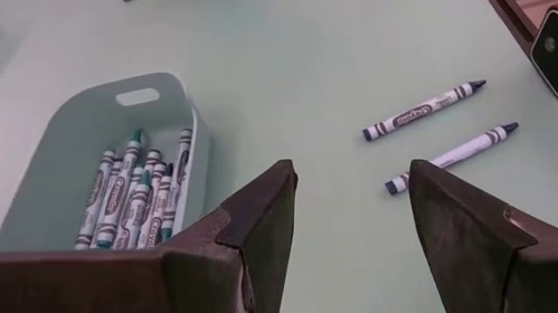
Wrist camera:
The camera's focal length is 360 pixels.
**Question:** Is the pale grey-green tray @ (x=35, y=173) at a distance of less than 30 cm from the tips of the gripper fingers?
A. No
B. Yes
**Answer:** B

